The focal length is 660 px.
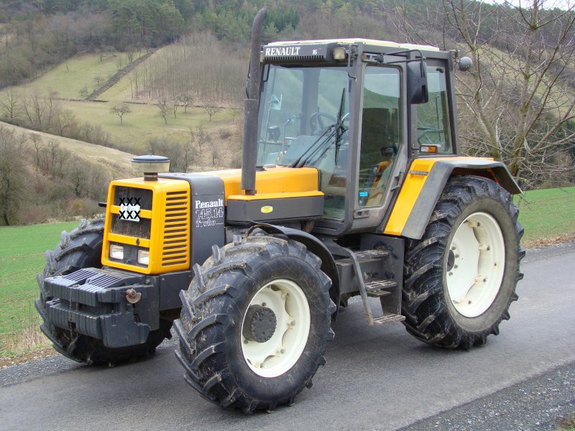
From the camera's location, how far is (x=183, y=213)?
500 centimetres

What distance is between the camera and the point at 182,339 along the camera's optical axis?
4.32m

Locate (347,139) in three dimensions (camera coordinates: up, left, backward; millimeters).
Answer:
(643, -509, -5637)

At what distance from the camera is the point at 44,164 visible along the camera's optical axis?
58.9m

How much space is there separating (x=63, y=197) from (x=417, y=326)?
5078 cm

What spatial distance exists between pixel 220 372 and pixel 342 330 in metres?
2.58

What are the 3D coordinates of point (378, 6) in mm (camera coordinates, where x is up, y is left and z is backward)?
(4048, -1763, -12883)

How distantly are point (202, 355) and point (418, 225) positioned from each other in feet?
7.78

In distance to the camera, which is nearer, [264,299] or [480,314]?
[264,299]

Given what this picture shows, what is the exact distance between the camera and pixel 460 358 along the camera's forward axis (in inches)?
231

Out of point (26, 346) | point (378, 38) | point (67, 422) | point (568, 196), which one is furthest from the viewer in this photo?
point (568, 196)

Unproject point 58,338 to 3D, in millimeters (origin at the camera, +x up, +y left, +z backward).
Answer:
(-995, 1848, -5363)

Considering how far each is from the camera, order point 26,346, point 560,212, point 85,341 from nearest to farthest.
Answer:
1. point 85,341
2. point 26,346
3. point 560,212

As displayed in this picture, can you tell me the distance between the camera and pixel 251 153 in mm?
4934

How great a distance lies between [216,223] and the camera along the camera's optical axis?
17.0 feet

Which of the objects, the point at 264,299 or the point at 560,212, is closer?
the point at 264,299

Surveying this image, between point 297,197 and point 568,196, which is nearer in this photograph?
point 297,197

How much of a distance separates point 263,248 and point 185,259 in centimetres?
76

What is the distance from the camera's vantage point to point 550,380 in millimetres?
5223

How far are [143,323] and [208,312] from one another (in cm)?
69

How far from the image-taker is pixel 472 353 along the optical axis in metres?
6.00

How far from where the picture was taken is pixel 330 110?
572cm

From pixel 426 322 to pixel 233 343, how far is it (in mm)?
2099
